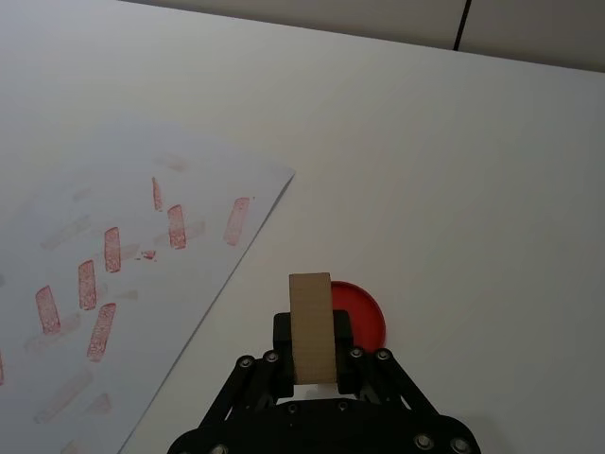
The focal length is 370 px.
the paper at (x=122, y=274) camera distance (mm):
288
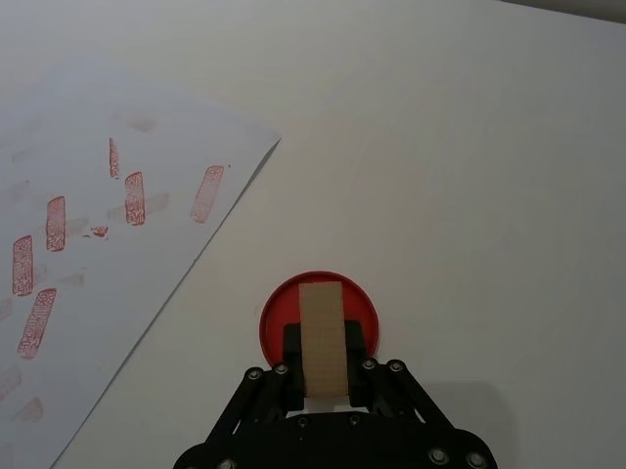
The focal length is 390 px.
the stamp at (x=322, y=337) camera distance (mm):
154
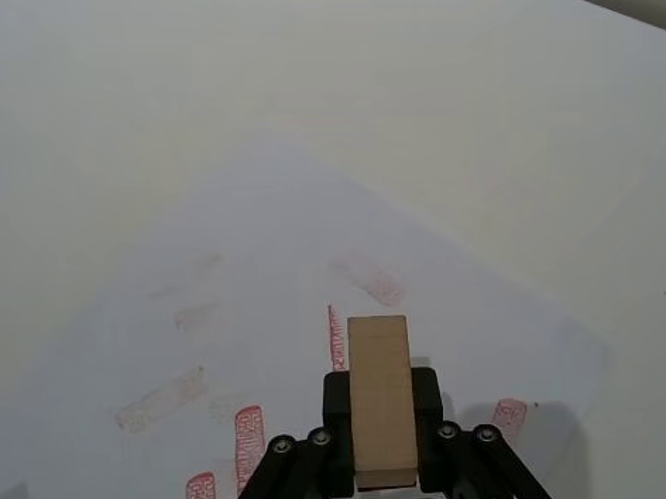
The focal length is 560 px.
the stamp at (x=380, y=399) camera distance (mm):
153
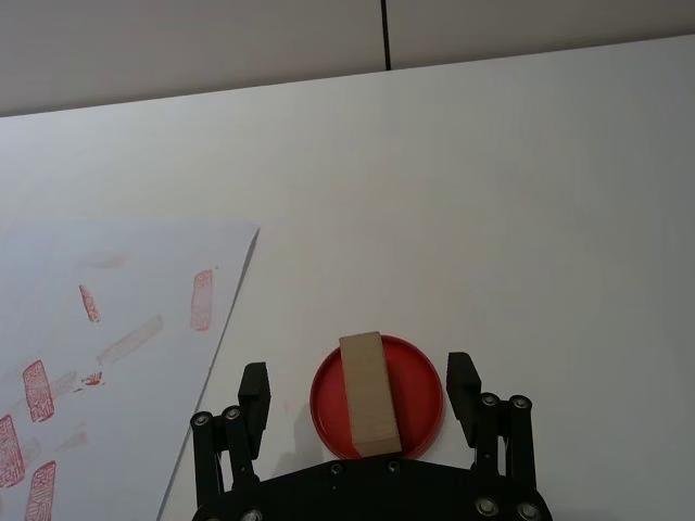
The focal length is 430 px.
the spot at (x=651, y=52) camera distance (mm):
328
